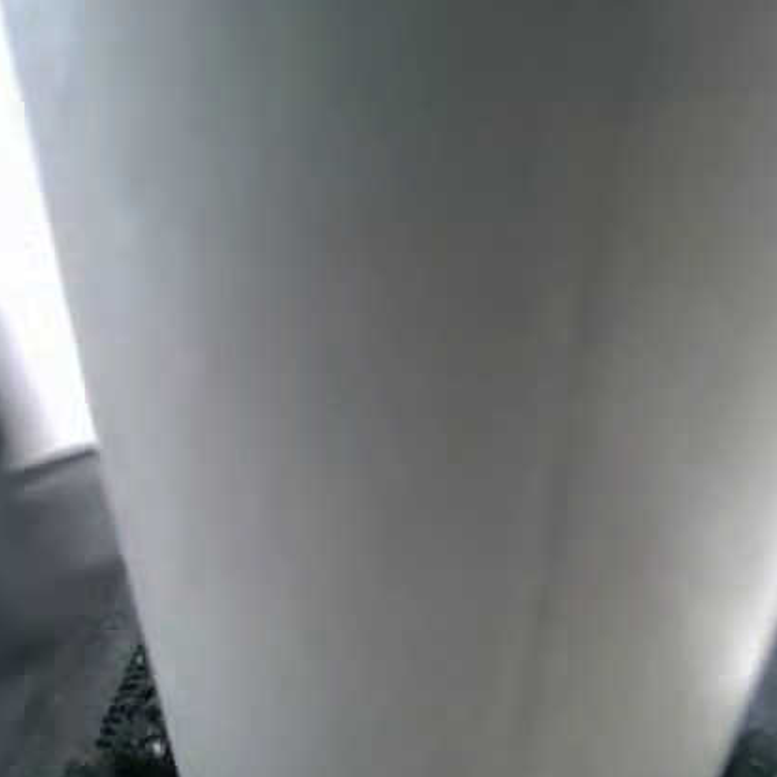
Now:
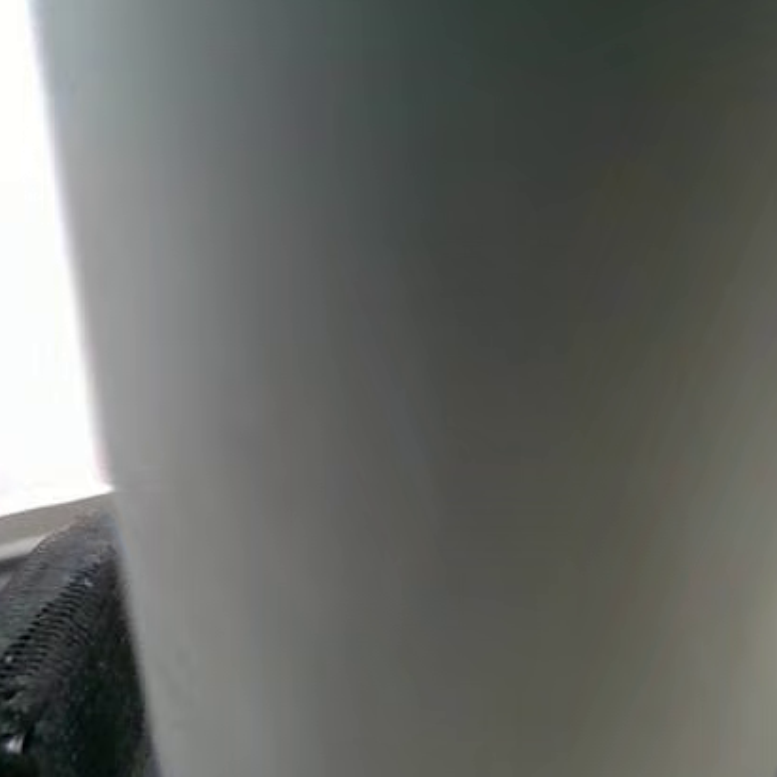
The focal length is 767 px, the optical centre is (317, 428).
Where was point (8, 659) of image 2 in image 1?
on the gripper
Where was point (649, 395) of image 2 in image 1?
out of view
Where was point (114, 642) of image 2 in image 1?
on the gripper
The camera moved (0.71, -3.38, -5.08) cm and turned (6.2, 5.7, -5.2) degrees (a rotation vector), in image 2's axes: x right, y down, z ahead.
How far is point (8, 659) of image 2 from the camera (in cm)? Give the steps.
Same point in image 1: it moves with the camera, so can't triangulate
Estimated depth ≈ 6.3 cm
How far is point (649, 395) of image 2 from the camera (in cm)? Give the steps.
Same point in image 1: out of view, so can't triangulate
Estimated depth ≈ 4.5 cm
